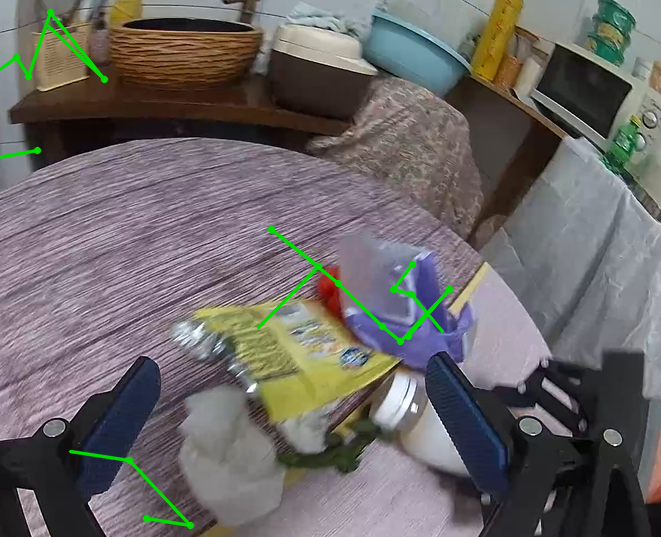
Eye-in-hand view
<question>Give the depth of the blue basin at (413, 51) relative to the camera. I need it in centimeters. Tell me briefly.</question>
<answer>Estimated at 68.2 cm.</answer>
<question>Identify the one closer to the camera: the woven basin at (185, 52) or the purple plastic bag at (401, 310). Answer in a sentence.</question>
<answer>The purple plastic bag is in front.</answer>
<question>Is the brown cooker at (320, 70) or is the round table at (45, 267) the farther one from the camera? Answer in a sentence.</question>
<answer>The brown cooker, it's more distant.</answer>
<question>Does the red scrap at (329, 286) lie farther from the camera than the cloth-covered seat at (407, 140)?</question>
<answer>no</answer>
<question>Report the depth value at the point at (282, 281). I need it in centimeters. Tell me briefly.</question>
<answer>31.3 cm.</answer>
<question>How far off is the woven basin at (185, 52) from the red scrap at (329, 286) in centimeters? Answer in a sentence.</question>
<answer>My estimate is 56.6 cm.</answer>
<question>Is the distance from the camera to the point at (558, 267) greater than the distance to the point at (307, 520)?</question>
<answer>yes</answer>
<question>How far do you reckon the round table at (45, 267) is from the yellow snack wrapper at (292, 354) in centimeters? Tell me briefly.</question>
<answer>Estimated: 24.0 cm.</answer>
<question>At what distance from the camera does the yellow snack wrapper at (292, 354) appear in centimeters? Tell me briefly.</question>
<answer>22.0 cm, roughly.</answer>
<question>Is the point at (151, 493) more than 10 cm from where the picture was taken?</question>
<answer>yes</answer>
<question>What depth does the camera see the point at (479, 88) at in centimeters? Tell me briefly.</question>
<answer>109.7 cm from the camera.</answer>
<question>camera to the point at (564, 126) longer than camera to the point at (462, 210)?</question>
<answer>no</answer>
